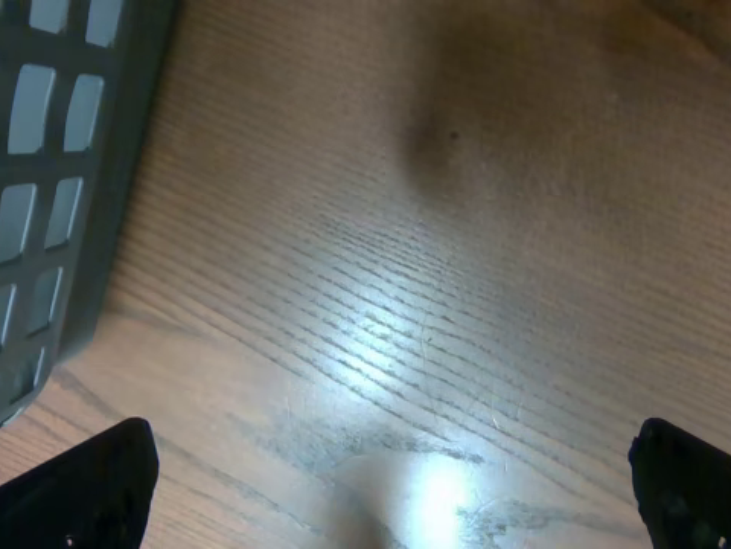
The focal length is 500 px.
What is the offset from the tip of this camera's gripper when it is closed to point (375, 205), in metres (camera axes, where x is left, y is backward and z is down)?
(-0.001, -0.112, -0.063)

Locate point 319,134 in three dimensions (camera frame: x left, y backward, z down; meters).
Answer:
(0.019, -0.206, -0.058)

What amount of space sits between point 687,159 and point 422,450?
0.536ft

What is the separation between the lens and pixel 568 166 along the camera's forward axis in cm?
18.7

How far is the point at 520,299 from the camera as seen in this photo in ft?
0.66

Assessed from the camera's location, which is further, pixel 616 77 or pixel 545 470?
pixel 545 470

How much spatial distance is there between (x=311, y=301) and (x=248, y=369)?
4.8 cm

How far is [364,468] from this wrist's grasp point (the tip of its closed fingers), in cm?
15.3

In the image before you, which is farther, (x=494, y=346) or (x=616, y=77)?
(x=494, y=346)

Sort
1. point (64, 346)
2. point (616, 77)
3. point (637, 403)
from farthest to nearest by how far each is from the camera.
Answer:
point (64, 346) → point (637, 403) → point (616, 77)

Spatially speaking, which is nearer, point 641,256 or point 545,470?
point 641,256

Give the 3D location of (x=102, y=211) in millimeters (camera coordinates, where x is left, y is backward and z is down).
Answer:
(110, -212, -26)

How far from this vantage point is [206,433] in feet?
0.83

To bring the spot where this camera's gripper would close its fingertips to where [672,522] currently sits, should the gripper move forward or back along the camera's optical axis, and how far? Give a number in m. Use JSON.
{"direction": "back", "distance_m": 0.018}

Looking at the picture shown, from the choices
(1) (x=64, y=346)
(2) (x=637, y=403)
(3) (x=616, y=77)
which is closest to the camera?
(3) (x=616, y=77)

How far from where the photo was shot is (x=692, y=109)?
17.3 centimetres

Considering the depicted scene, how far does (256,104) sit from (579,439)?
19.9cm

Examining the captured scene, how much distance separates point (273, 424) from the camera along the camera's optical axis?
0.24 m

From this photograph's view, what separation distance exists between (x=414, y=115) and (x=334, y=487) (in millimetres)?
177

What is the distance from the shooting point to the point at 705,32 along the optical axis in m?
0.17

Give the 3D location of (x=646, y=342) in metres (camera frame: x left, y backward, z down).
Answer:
(-0.114, -0.195, 0.028)

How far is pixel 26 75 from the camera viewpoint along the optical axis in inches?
5.52

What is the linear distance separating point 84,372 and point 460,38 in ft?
0.79

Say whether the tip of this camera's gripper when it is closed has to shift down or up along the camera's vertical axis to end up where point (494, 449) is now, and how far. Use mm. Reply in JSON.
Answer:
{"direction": "down", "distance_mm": 45}

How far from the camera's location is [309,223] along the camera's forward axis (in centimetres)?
21.5

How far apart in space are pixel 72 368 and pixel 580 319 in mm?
249

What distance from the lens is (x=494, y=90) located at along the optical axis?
0.613ft
